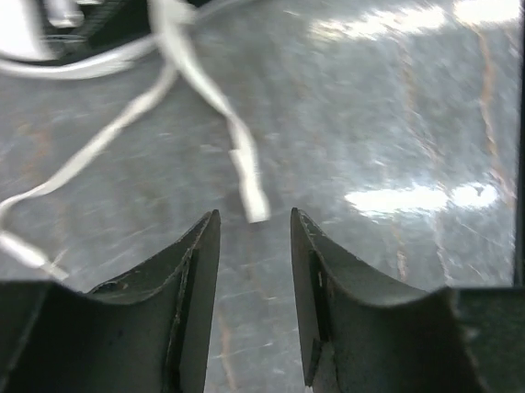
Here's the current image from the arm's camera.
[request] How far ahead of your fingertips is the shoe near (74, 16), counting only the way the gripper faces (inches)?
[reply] 3.8
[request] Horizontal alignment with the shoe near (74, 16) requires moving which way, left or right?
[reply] left
